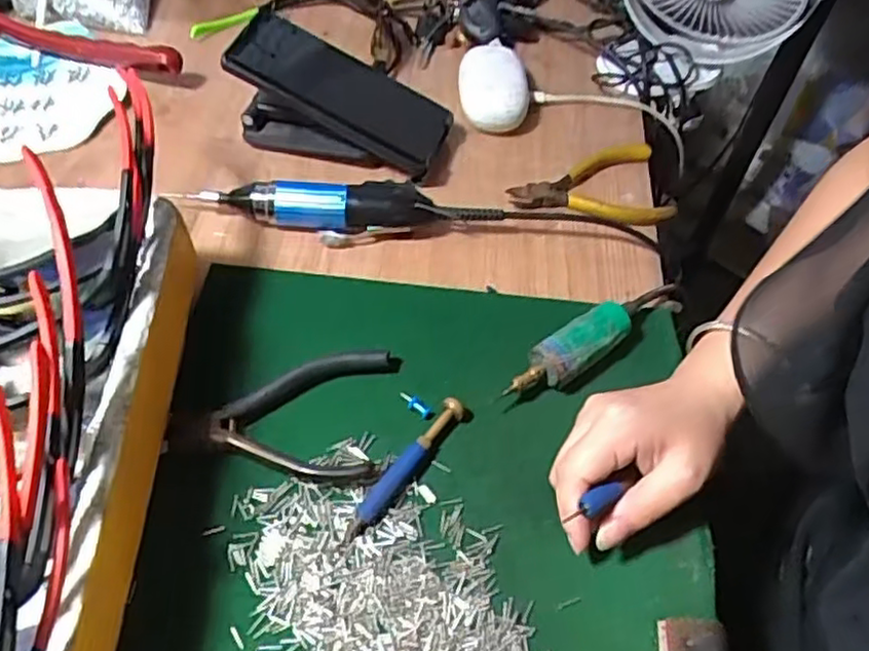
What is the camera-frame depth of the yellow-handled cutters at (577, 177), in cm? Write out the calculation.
Edge pixels: (513, 204), (651, 147)
True size parallel to the image plane ≈ 11.5 cm
Size in the image = sqrt((651 - 513)^2 + (204 - 147)^2) = 149 px
Focal length ≈ 710 px
Distance from the camera = focal length * true size / size in the image = 710 * 11.5 / 149 = 54.8 cm
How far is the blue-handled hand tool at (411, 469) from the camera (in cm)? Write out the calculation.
Edge pixels: (460, 401), (344, 540)
True size parallel to the image plane ≈ 9.9 cm
Size in the image = sqrt((460 - 344)^2 + (540 - 401)^2) = 181 px
Distance from the camera = focal length * true size / size in the image = 710 * 9.9 / 181 = 38.8 cm
